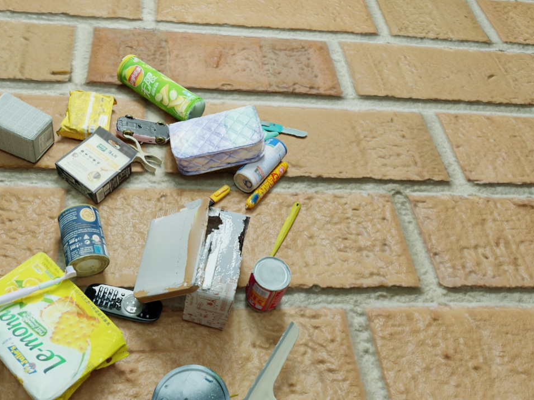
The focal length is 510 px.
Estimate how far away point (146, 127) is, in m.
1.095
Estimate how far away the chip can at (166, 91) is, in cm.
116.8
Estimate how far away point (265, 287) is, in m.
0.855
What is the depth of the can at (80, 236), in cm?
91.0
